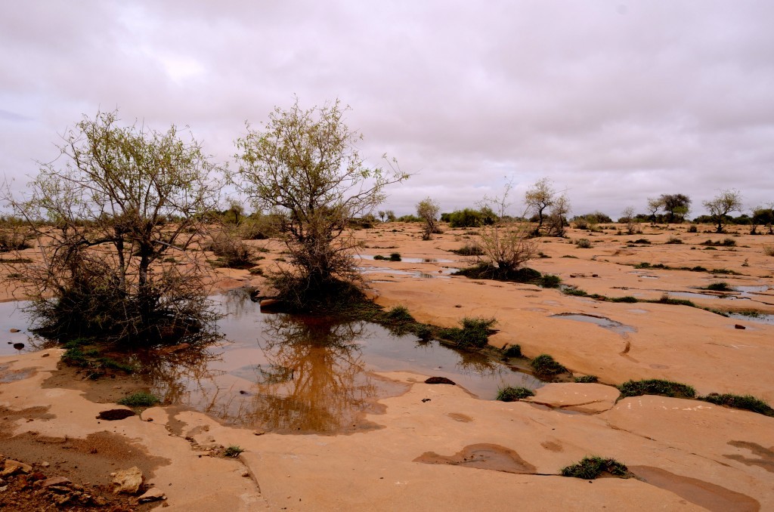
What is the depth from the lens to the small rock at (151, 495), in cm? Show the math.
Edges: (137, 499), (165, 494)
Real span parallel to the image plane ≈ 23.5 cm
Span in pixels = √((165 − 137)² + (499 − 494)²) = 28 px
Focal length ≈ 420 px
Depth = focal length × real span / span in pixels = 420 × 23.5 / 28 = 352.5 cm
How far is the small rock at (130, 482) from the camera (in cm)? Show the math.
Edges: (112, 480), (145, 480)
Real span parallel to the image plane ≈ 28.8 cm
Span in pixels = 145 − 112 = 33 px
Depth = focal length × real span / span in pixels = 420 × 28.8 / 33 = 366.5 cm
